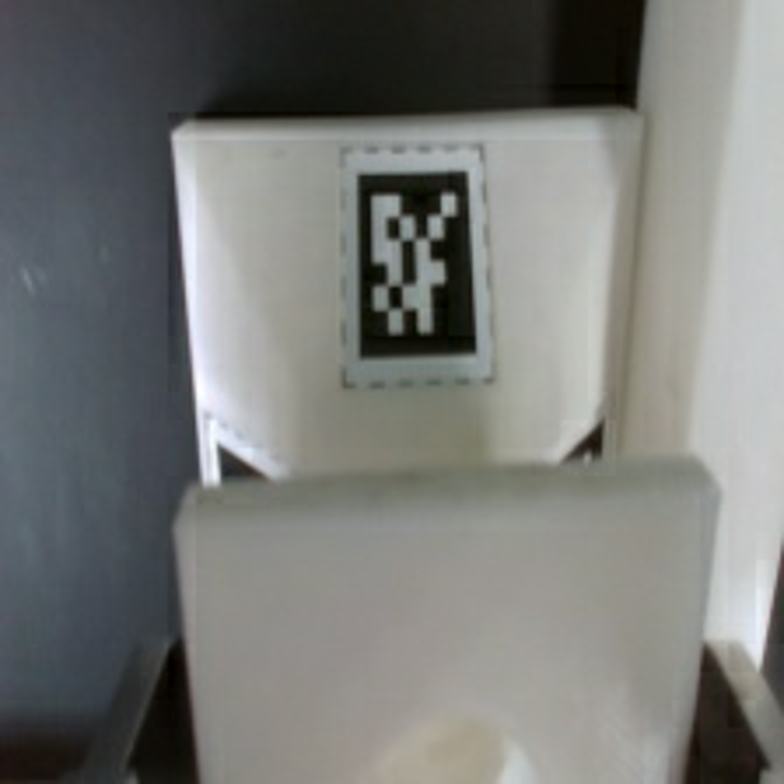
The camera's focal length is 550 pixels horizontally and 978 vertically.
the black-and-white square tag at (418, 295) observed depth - 4 in.
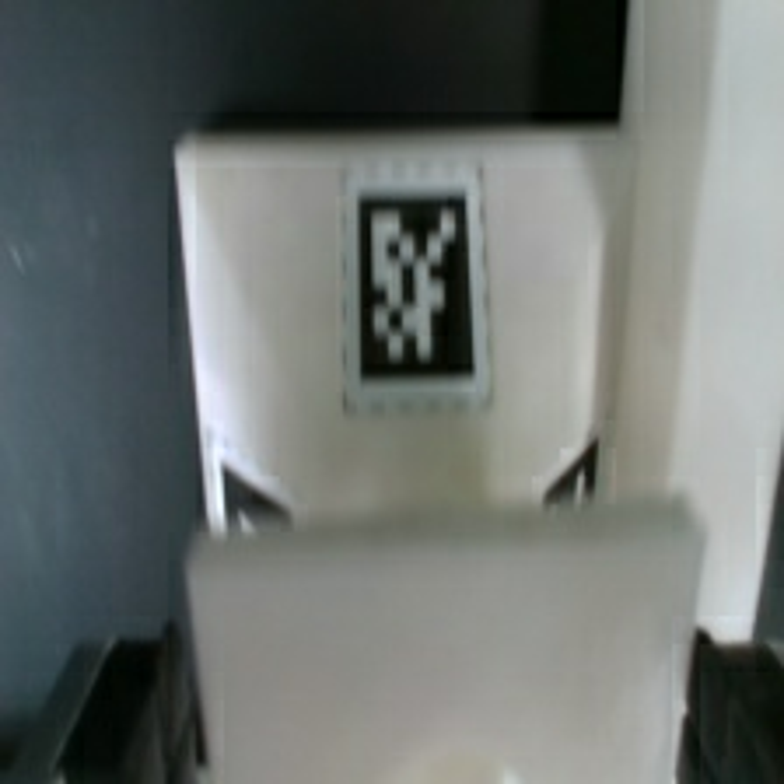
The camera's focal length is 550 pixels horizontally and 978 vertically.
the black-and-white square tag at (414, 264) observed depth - 4 in.
